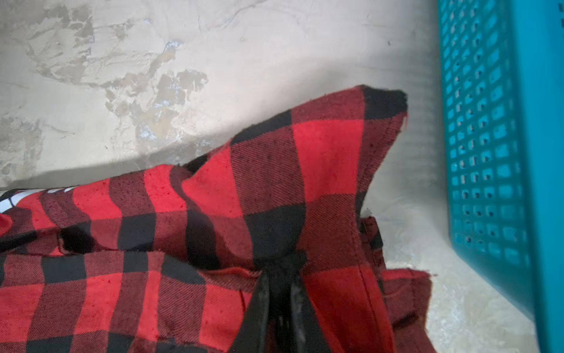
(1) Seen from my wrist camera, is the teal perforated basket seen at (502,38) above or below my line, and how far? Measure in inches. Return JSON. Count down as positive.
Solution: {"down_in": -4.0}
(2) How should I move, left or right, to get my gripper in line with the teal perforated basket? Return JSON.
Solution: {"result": "right"}
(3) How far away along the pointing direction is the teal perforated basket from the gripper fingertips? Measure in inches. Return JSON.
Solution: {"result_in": 2.7}
